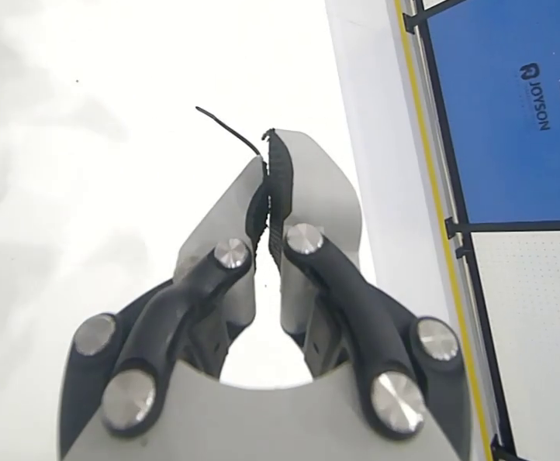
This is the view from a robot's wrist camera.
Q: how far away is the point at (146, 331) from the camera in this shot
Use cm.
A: 7.3 cm
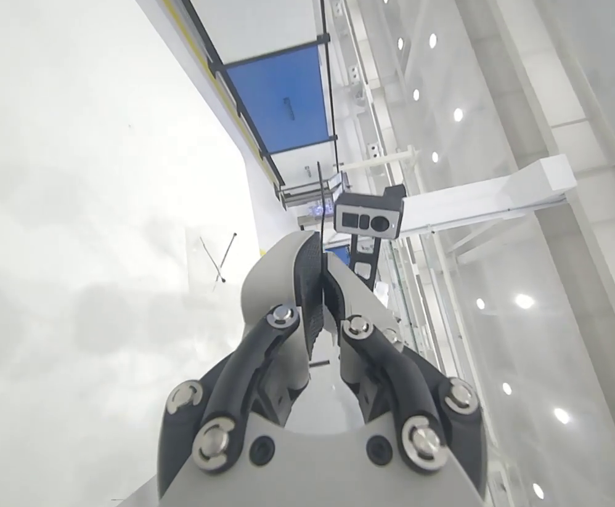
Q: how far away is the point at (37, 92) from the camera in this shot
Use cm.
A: 22.2 cm
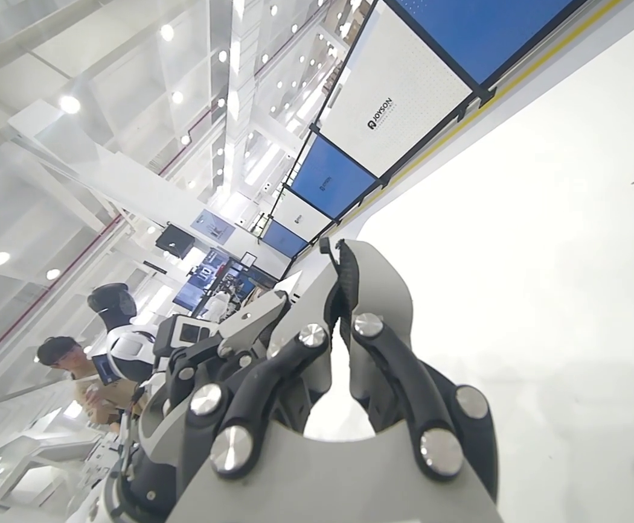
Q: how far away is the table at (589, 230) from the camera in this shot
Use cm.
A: 17.8 cm
